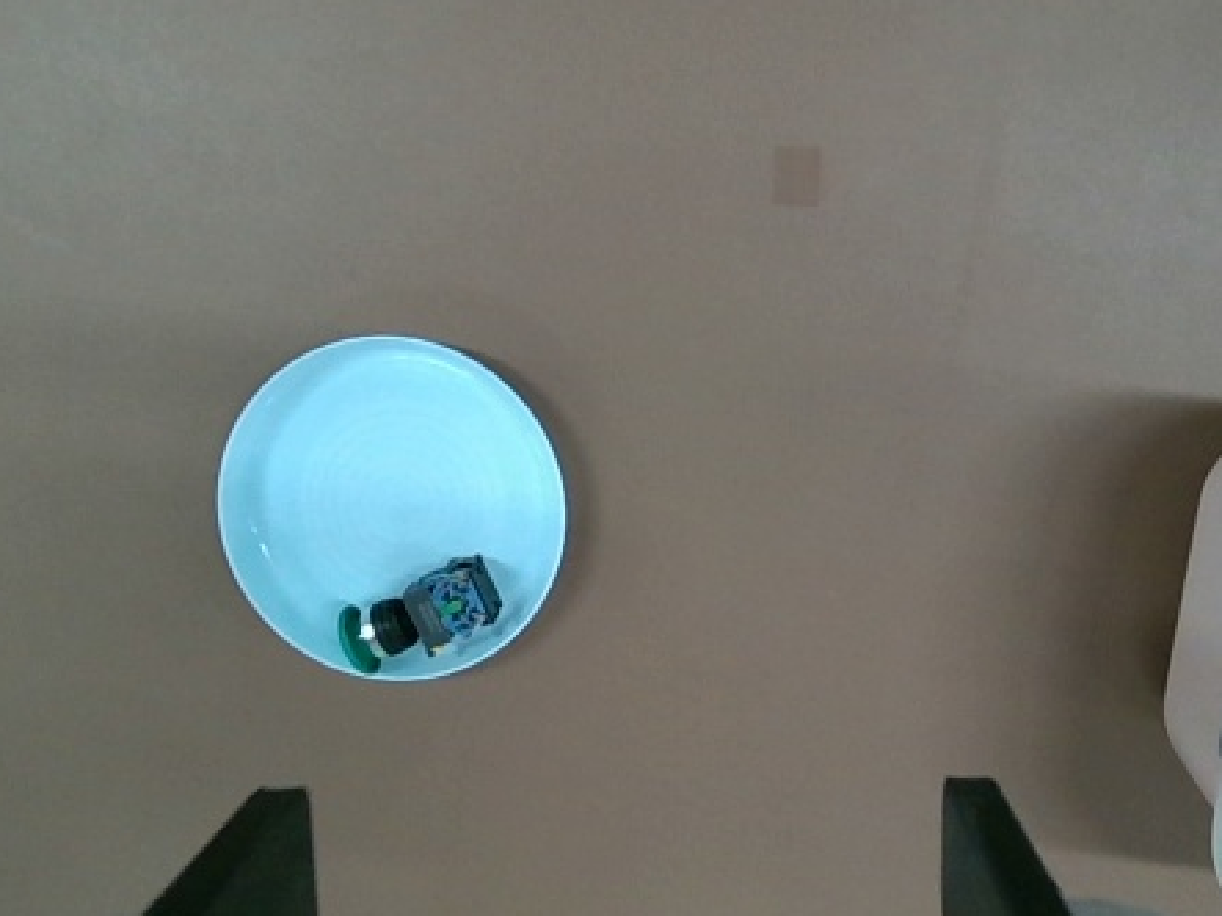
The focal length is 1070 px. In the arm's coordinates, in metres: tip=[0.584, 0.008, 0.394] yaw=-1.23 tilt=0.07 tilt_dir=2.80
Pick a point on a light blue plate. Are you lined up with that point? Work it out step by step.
Light blue plate: at (382, 459)
Where the gripper would land: (715, 414)
Gap right in the picture ≈ -0.179 m
Gap up in the picture ≈ -0.021 m
Picture right, in the arm's axes = (cos(yaw), sin(yaw)) = (cos(-1.23), sin(-1.23)) = (0.334, -0.942)
Picture up, in the arm's axes = (-sin(yaw), cos(yaw)) = (0.942, 0.334)
Move = gap right * picture right + gap up * picture up = -0.179 * (0.334, -0.942) + (-0.021) * (0.942, 0.334) = (-0.080, 0.162) m
Target = tip + move = (0.584, 0.008) + (-0.080, 0.162) = (0.504, 0.170) m
Distance to move = sqrt((-0.080)^2 + 0.162^2) = 0.181 m
Lined up (within 0.02 m)? 0.181 >= 0.02, so no
